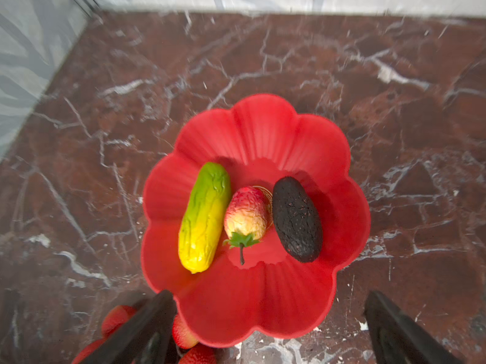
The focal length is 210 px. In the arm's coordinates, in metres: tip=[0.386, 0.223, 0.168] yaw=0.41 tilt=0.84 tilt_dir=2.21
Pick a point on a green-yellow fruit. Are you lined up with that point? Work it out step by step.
Green-yellow fruit: at (203, 215)
Going straight down, the gripper lands at: (297, 276)
Offset right in the image ~ -0.099 m
Offset up in the image ~ 0.061 m
Image right, in the arm's axes = (cos(yaw), sin(yaw)) = (cos(0.41), sin(0.41)) = (0.917, 0.399)
Image up, in the arm's axes = (-sin(yaw), cos(yaw)) = (-0.399, 0.917)
Move = offset right * image right + offset up * image up = -0.099 * (0.917, 0.399) + 0.061 * (-0.399, 0.917) = (-0.115, 0.016) m
New position = tip + move = (0.386, 0.223) + (-0.115, 0.016) = (0.271, 0.239) m
Distance to move = sqrt((-0.115)**2 + 0.016**2) = 0.116 m
Lined up (within 0.02 m)? 0.116 >= 0.02, so no
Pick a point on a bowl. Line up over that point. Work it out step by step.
Bowl: at (260, 113)
Going straight down, the gripper lands at: (297, 276)
Offset right in the image ~ -0.034 m
Offset up in the image ~ 0.180 m
Image right, in the arm's axes = (cos(yaw), sin(yaw)) = (cos(0.41), sin(0.41)) = (0.917, 0.399)
Image up, in the arm's axes = (-sin(yaw), cos(yaw)) = (-0.399, 0.917)
Move = offset right * image right + offset up * image up = -0.034 * (0.917, 0.399) + 0.180 * (-0.399, 0.917) = (-0.103, 0.151) m
New position = tip + move = (0.386, 0.223) + (-0.103, 0.151) = (0.283, 0.374) m
Distance to move = sqrt((-0.103)**2 + 0.151**2) = 0.183 m
Lined up before the move (within 0.02 m)? 0.183 >= 0.02, so no
